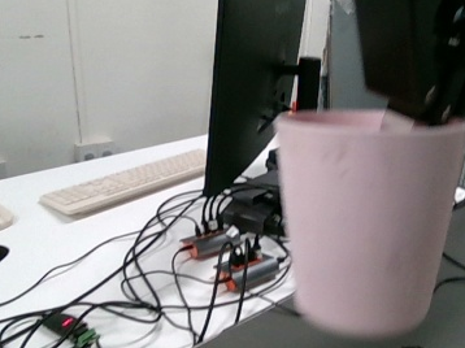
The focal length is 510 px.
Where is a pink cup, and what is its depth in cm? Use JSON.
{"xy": [368, 190], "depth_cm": 22.1}
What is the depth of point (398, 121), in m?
0.251
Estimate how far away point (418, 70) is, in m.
0.228
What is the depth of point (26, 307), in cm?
74.8
